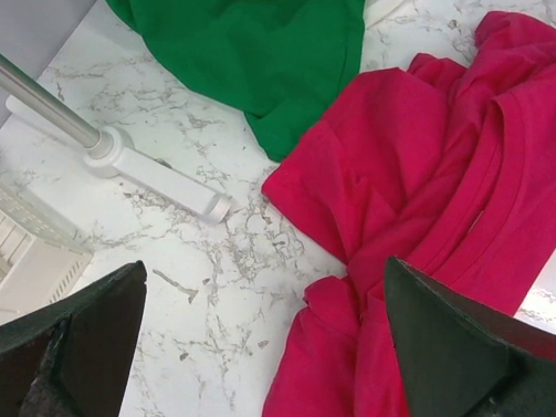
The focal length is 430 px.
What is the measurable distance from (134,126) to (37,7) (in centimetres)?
22.1

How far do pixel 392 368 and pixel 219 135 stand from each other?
314mm

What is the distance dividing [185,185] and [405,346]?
0.383 m

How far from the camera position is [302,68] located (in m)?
0.500

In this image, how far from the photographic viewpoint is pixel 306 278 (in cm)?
43.4

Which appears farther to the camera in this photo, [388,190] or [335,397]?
[388,190]

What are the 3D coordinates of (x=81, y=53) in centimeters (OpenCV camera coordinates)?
(-27.9, -21.9, 60.8)

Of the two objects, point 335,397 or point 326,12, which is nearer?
point 335,397

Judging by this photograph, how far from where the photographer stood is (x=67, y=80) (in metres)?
0.598

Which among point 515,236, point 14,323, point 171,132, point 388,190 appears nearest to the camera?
point 14,323

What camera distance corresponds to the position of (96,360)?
104mm

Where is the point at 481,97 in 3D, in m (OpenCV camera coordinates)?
(0.186, -0.101, 0.400)

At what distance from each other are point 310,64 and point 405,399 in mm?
359

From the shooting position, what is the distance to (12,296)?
42.8cm

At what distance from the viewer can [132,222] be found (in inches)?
19.80

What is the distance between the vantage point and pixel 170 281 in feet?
1.535

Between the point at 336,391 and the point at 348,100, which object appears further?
the point at 348,100

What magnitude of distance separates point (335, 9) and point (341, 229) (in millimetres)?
255

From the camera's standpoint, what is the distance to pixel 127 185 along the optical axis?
521 millimetres

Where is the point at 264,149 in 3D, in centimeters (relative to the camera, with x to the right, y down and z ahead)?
(-1.5, -6.4, 48.0)

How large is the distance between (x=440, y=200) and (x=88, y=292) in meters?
0.343

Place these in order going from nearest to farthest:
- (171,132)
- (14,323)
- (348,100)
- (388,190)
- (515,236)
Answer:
(14,323) < (515,236) < (388,190) < (348,100) < (171,132)

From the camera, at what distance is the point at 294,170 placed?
0.457 meters
